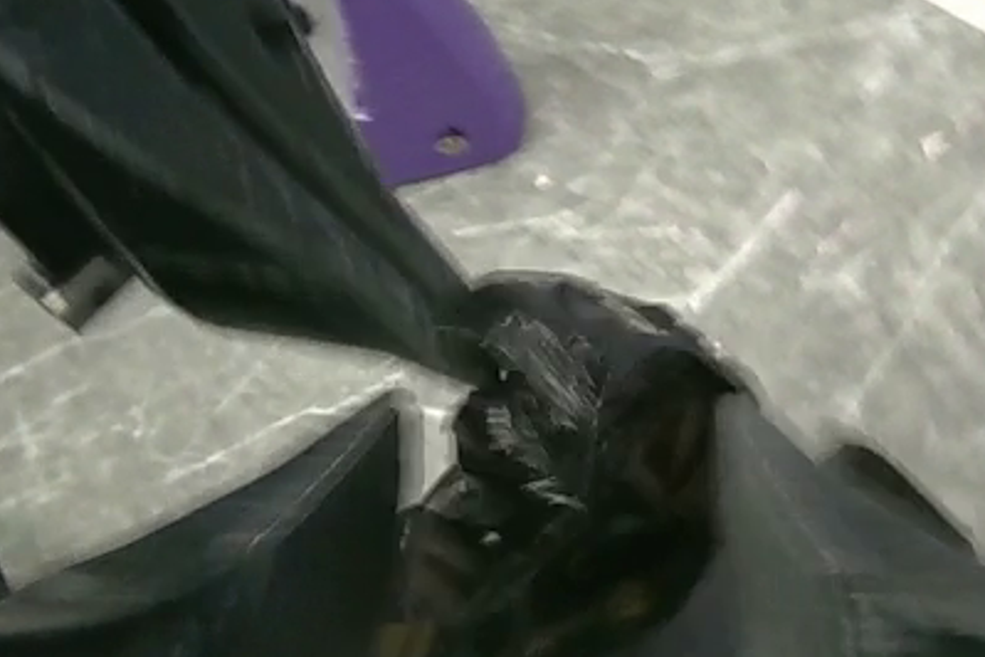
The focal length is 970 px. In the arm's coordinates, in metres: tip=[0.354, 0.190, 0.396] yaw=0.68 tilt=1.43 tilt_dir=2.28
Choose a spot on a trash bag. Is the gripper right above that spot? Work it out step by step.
Trash bag: at (559, 586)
Spot straight below the gripper: (615, 490)
Offset right in the image ~ -0.011 m
Offset up in the image ~ -0.017 m
Image right, in the arm's axes = (cos(yaw), sin(yaw)) = (cos(0.68), sin(0.68)) = (0.778, 0.629)
Image up, in the arm's axes = (-sin(yaw), cos(yaw)) = (-0.629, 0.778)
Move = offset right * image right + offset up * image up = -0.011 * (0.778, 0.629) + (-0.017) * (-0.629, 0.778) = (0.002, -0.020) m
Goal = tip + move = (0.354, 0.190) + (0.002, -0.020) = (0.356, 0.170) m
Distance to move = sqrt(0.002**2 + (-0.020)**2) = 0.02010 m
Lined up (within 0.02 m)? 0.02010 >= 0.02, so no
